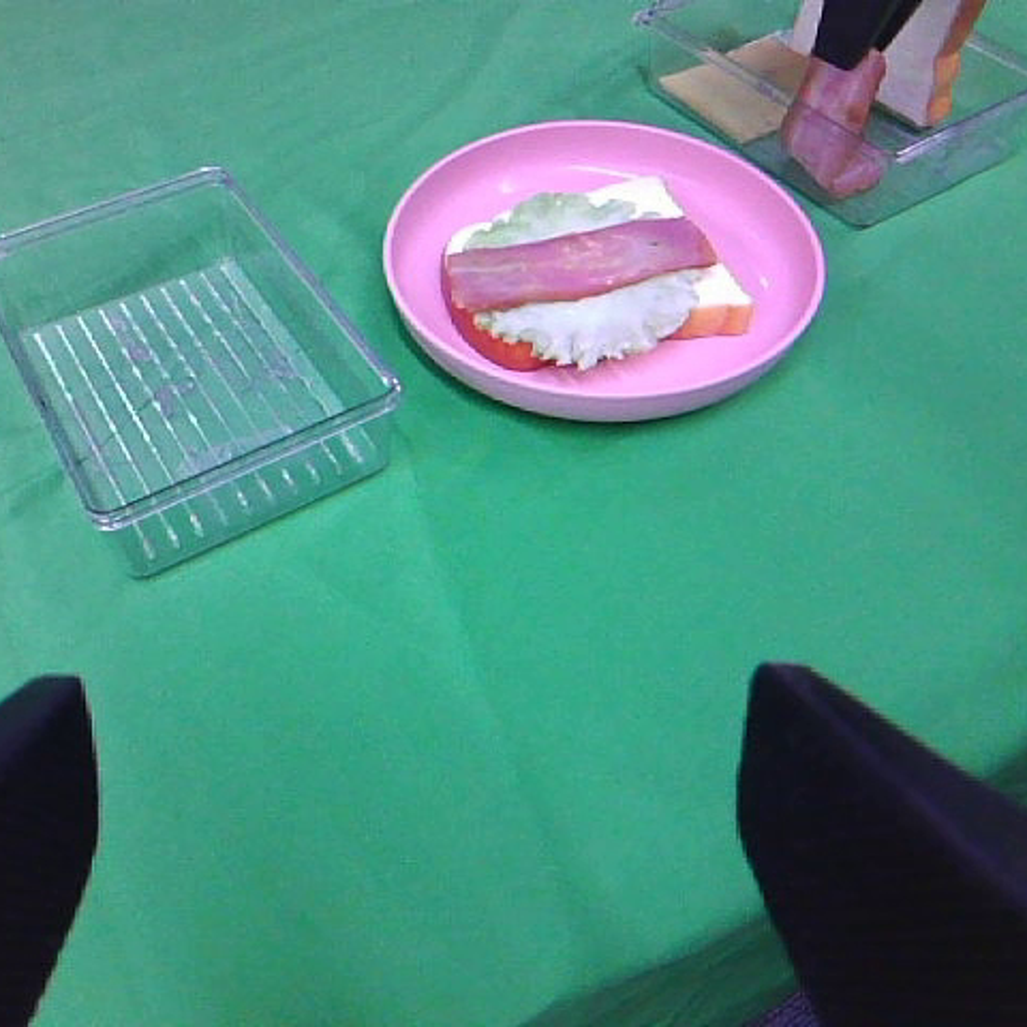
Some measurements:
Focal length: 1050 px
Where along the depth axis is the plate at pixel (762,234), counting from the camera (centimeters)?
approx. 53.8 centimeters
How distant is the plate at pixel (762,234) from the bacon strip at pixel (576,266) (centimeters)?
approx. 10.8 centimeters
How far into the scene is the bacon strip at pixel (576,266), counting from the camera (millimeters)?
approx. 503 millimeters
